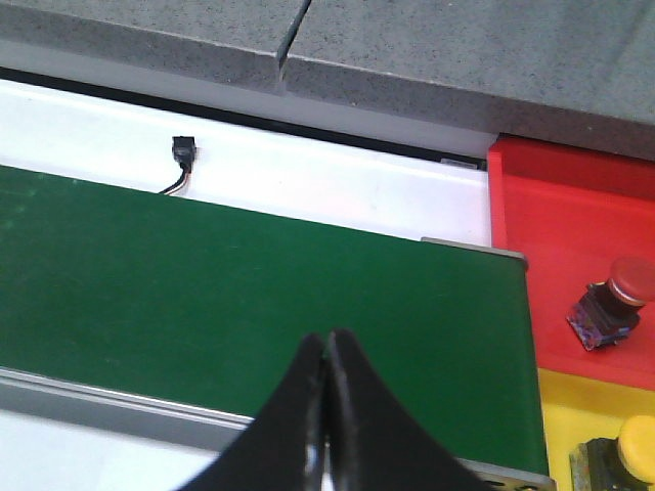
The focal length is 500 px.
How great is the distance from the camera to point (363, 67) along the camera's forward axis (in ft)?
1.521

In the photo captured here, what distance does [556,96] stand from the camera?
460mm

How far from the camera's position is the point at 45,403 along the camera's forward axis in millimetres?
307

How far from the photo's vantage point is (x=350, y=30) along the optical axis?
505 millimetres

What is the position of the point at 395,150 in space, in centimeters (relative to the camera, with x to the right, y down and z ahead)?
(7.7, -8.9, 54.2)

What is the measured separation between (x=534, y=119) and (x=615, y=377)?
23.3 centimetres

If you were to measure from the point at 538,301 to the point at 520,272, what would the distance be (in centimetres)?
8.8

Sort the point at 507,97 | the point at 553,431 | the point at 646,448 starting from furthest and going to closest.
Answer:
the point at 507,97 → the point at 553,431 → the point at 646,448

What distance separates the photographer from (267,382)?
29.1cm

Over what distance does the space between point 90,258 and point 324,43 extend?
29.3cm

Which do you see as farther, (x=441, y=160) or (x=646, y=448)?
(x=441, y=160)

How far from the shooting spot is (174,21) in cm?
48.3

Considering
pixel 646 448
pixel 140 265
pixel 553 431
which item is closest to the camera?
pixel 646 448

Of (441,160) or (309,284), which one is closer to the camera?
(309,284)

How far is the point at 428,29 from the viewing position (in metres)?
0.519

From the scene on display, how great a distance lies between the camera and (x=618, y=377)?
35.3 cm

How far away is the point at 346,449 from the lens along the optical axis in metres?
0.072

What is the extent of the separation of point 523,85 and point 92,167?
16.18 inches

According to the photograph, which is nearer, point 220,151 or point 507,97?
point 507,97

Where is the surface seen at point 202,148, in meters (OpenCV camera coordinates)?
(-0.124, -0.086, 0.513)

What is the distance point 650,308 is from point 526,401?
0.699 feet

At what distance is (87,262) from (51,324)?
4.7 centimetres

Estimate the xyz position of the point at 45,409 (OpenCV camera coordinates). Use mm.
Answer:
(-174, 110, 318)
